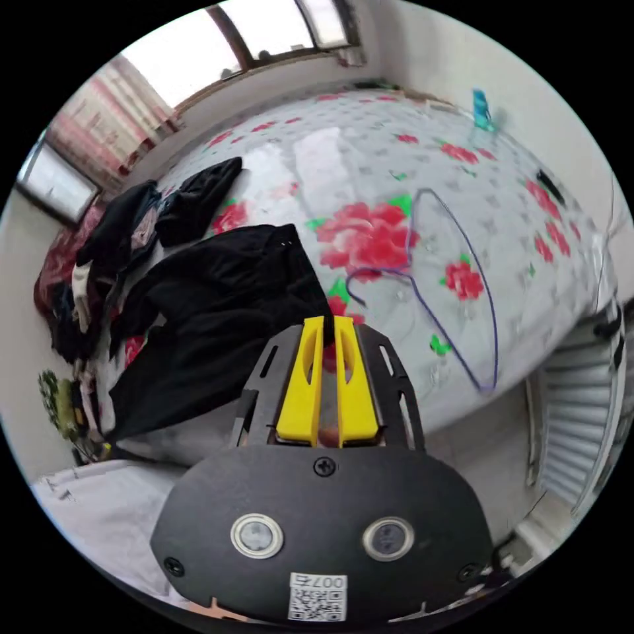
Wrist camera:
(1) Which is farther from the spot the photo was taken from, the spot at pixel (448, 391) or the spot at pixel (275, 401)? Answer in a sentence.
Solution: The spot at pixel (448, 391) is more distant.
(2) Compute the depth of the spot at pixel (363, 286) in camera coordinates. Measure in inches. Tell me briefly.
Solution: Around 11.6 in.
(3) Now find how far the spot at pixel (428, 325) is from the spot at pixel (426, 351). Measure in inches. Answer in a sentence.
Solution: They're about 1.5 in apart.
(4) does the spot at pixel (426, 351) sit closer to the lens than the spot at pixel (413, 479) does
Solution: no
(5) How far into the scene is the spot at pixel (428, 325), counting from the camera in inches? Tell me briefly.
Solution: Close to 10.1 in.
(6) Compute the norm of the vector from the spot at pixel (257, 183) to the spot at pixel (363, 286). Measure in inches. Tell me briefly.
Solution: Just about 18.0 in.
